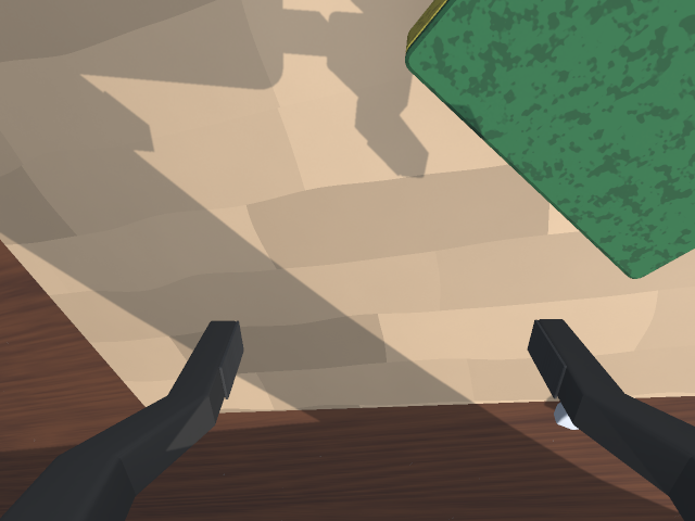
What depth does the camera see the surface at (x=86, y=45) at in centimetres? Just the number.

14.8

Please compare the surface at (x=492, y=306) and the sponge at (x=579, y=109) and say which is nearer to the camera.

sponge at (x=579, y=109)

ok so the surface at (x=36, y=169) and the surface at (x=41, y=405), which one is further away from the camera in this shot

surface at (x=41, y=405)

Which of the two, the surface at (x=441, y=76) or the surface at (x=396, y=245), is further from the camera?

surface at (x=396, y=245)

